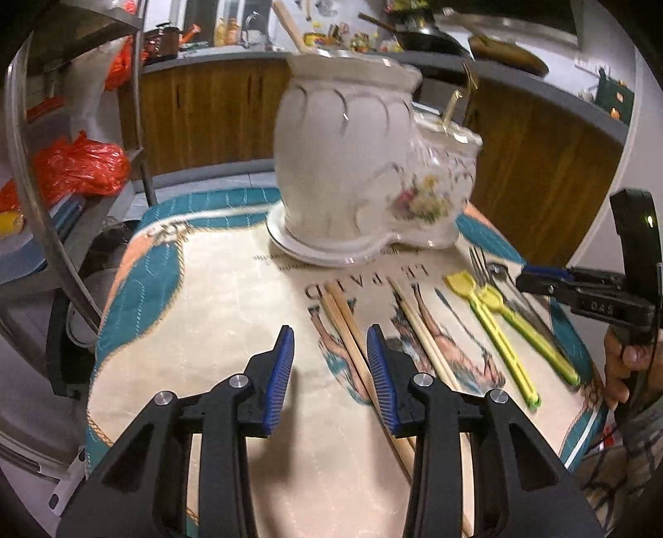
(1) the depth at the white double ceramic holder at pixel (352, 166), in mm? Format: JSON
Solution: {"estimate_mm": 129}
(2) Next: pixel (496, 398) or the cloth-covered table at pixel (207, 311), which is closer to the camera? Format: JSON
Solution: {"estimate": "pixel (496, 398)"}
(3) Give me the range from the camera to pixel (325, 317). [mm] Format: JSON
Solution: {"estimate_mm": 164}
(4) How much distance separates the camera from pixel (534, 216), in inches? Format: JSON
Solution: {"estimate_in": 16.1}
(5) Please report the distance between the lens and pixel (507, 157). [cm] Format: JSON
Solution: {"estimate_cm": 43.5}
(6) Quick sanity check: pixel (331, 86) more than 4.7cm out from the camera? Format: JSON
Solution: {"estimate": true}
